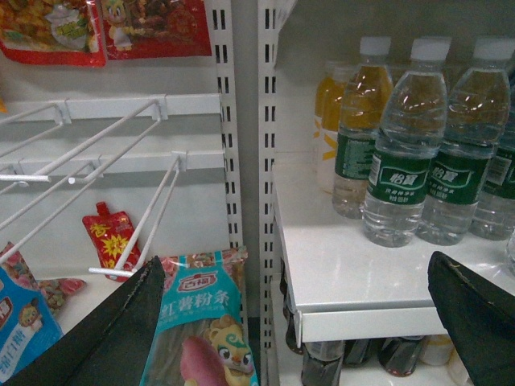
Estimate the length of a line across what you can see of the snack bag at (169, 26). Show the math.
Real size ≈ 14.3 cm
Edges: (103, 30), (206, 25)
Apparent size = √((206 - 103)² + (30 - 25)²) = 103 px
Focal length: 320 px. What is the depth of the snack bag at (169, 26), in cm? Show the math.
Depth = focal length · real size / apparent size = 320 · 14.3 / 103 = 44.4 cm
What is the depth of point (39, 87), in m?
0.489
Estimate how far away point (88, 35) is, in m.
0.437
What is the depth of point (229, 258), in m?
0.675
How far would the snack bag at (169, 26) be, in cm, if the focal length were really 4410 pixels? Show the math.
Depth = focal length · real size / apparent size = 4410 · 14.3 / 103 = 612.3 cm
